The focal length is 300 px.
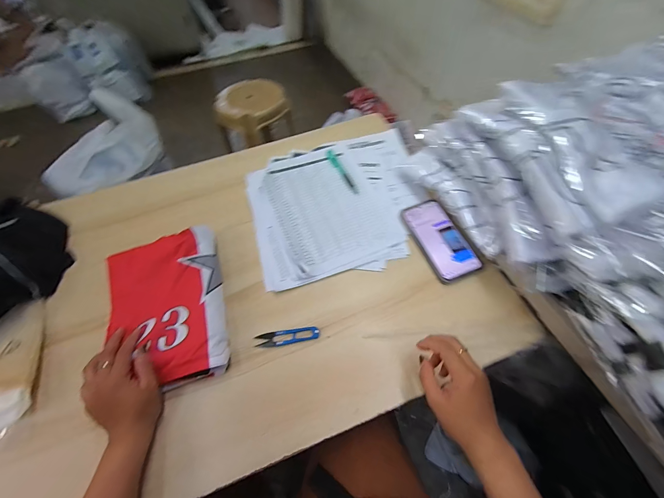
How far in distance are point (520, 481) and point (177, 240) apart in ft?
1.812

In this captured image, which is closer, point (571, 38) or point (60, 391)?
point (60, 391)

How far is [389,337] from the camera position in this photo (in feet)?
1.551

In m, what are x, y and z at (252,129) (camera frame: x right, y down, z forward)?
(-0.346, -0.522, 1.293)

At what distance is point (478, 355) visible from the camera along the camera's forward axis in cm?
44.6

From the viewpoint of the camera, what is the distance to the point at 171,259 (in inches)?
19.21

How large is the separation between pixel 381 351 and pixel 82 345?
0.477 meters

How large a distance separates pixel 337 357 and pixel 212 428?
0.655 ft

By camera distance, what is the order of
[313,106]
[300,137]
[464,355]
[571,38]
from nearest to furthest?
[464,355] < [300,137] < [571,38] < [313,106]

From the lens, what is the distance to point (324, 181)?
622mm

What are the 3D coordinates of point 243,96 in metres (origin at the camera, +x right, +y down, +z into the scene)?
(-0.382, -0.660, 1.284)

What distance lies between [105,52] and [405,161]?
2.368m

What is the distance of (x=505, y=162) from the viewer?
428 millimetres

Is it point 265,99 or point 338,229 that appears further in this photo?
point 265,99

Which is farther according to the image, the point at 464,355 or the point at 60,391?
the point at 60,391

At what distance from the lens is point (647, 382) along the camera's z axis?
328 mm

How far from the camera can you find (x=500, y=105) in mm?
445

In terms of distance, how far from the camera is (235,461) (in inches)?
15.46

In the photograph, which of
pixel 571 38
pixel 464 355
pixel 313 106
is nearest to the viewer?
pixel 464 355

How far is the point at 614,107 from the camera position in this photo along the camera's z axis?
48.5 cm

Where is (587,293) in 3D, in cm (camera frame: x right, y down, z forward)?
(31.6, 5.5, 36.6)

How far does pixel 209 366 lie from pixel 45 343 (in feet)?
0.930

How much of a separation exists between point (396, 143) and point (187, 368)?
0.594 m
